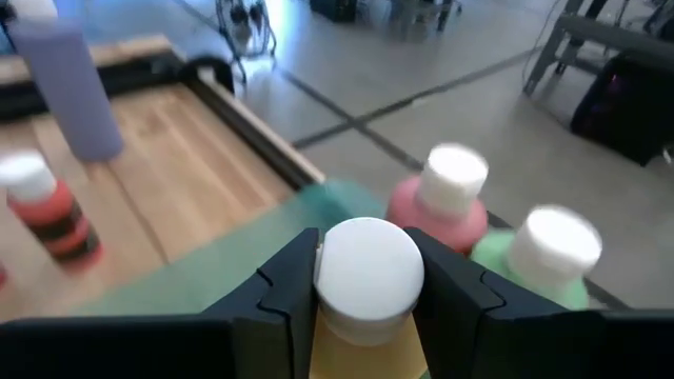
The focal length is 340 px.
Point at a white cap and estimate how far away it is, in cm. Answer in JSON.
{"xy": [369, 280], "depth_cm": 8.2}
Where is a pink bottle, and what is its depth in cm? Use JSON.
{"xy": [436, 205], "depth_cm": 15.8}
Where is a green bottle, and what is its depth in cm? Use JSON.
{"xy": [541, 256], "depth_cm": 12.7}
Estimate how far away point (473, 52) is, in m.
2.995
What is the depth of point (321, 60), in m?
2.573
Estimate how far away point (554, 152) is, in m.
1.999
